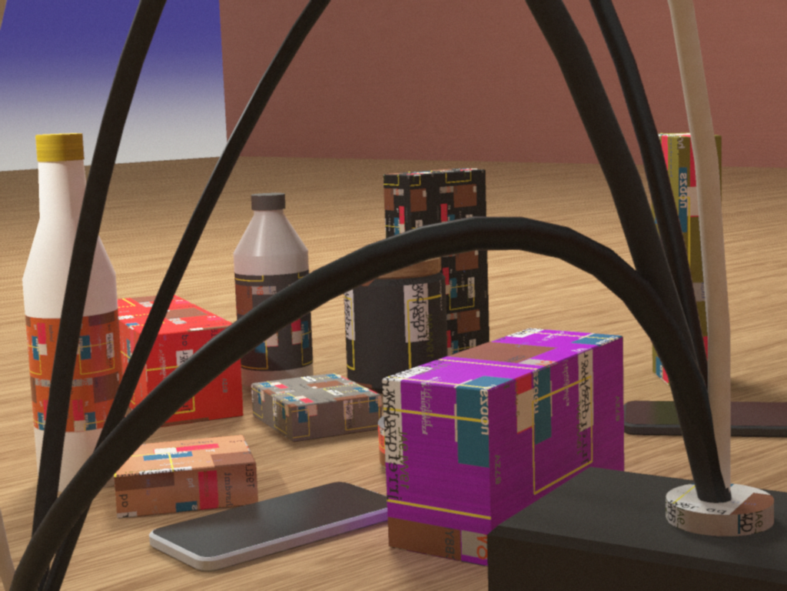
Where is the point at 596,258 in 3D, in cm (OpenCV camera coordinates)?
(4.4, -0.8, 28.3)

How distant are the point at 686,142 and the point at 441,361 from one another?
37.9 centimetres

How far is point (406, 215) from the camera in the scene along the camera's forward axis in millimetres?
1163

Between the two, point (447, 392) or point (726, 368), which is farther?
point (447, 392)

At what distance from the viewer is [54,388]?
17.61 inches

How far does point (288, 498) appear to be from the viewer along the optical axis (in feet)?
2.611

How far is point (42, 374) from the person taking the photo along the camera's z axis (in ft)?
2.776

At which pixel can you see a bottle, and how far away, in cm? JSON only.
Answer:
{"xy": [48, 302], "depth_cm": 83.6}

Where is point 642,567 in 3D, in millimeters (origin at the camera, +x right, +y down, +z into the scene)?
(54, 59, 286)

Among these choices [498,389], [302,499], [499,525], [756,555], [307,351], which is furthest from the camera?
[307,351]

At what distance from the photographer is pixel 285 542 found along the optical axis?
0.724 metres

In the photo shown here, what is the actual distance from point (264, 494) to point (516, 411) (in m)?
0.208

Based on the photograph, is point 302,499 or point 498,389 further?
point 302,499

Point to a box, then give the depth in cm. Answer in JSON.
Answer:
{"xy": [496, 435], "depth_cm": 68.6}

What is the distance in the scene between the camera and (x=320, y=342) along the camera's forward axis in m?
1.345

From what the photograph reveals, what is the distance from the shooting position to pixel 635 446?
0.913 m

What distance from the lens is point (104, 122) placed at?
1.361ft

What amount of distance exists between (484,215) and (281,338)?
8.86 inches

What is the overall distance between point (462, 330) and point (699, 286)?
0.245 metres
